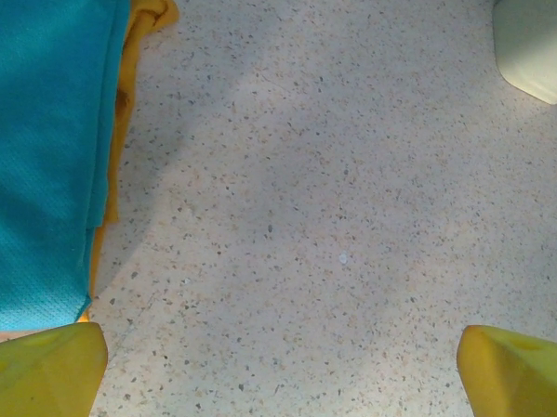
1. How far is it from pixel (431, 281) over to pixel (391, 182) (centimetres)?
It's about 9.2 cm.
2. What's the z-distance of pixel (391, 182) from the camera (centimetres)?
Around 31.6 cm.
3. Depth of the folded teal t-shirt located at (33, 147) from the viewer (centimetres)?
I'd estimate 14.9 cm.
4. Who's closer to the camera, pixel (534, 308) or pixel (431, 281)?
Pixel (431, 281).
